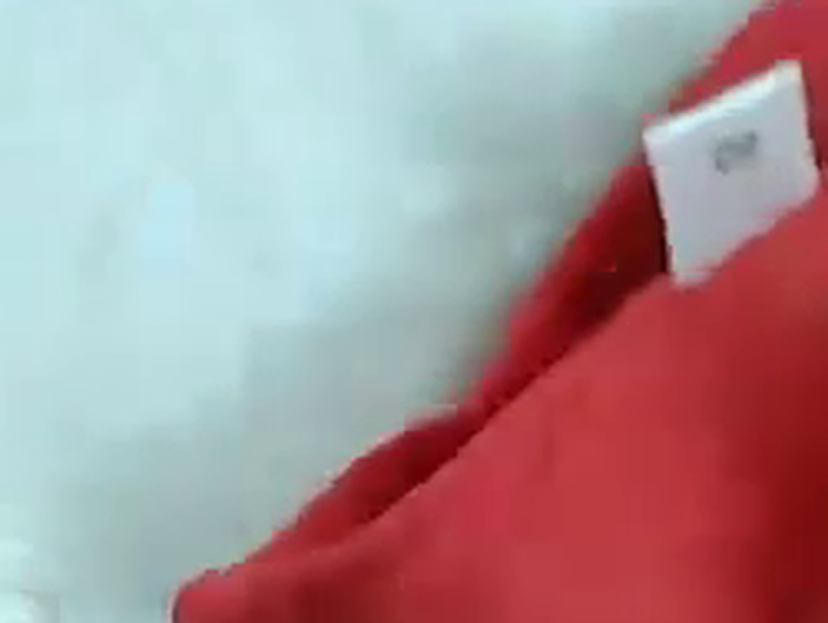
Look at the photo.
1. Checking: how far is the white tag from my camera right now?
15 cm.
